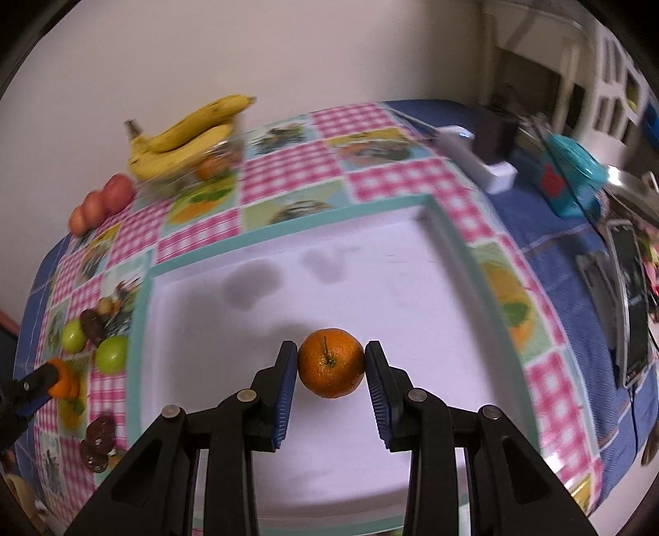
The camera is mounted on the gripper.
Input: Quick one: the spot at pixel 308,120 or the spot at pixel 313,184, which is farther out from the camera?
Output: The spot at pixel 308,120
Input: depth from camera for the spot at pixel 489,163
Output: About 0.224 metres
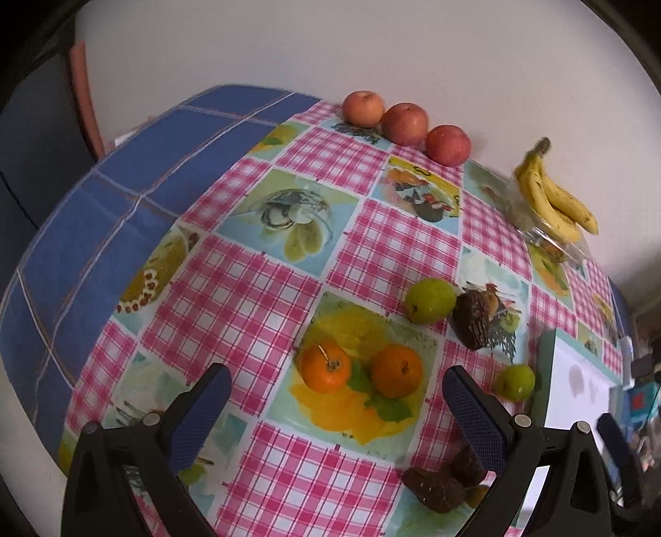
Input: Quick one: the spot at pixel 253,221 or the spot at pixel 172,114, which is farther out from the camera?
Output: The spot at pixel 172,114
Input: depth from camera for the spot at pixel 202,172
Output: About 0.264 metres
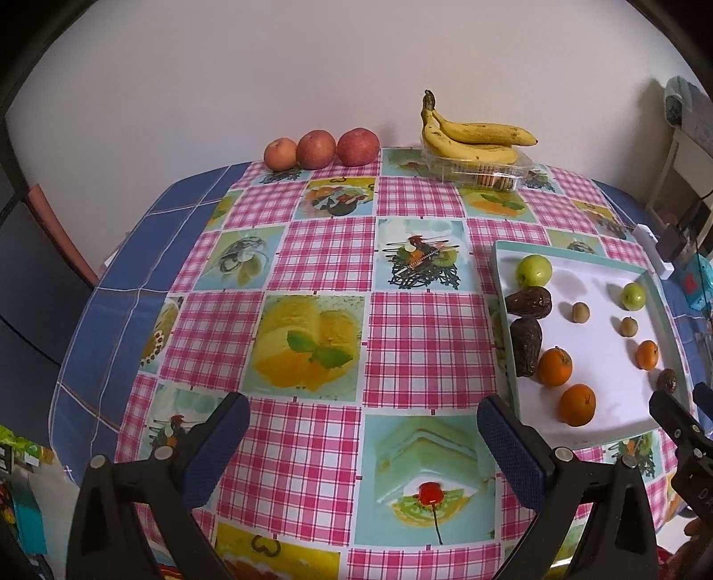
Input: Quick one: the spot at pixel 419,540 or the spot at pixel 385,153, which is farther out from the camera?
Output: The spot at pixel 385,153
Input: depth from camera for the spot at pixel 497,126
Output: About 0.337 metres
